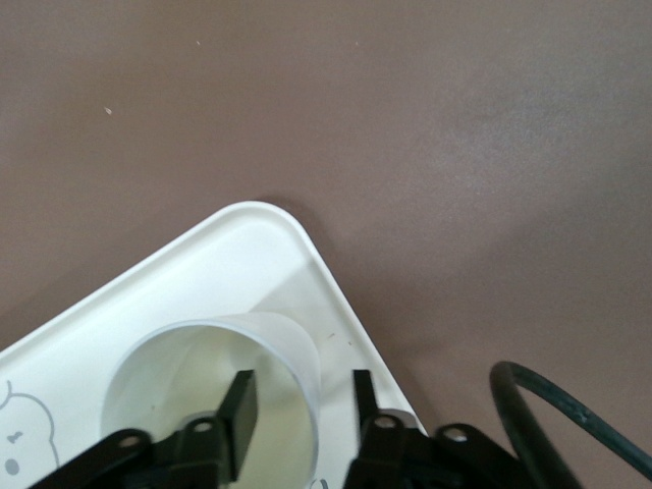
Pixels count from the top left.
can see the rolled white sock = no
